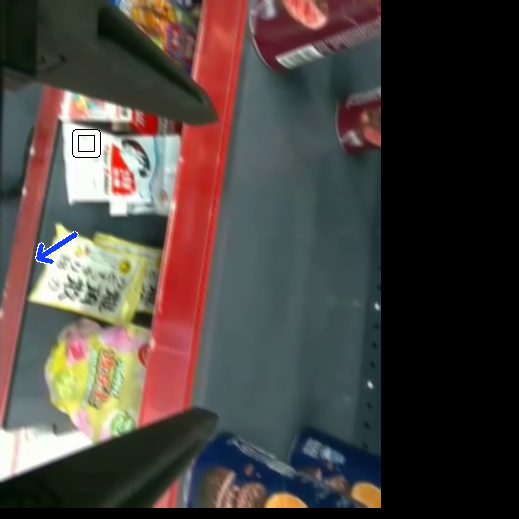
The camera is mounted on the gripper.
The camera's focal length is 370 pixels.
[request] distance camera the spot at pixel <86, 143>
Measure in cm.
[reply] 65.0cm.
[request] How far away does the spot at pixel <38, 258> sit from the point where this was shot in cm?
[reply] 62.6cm.
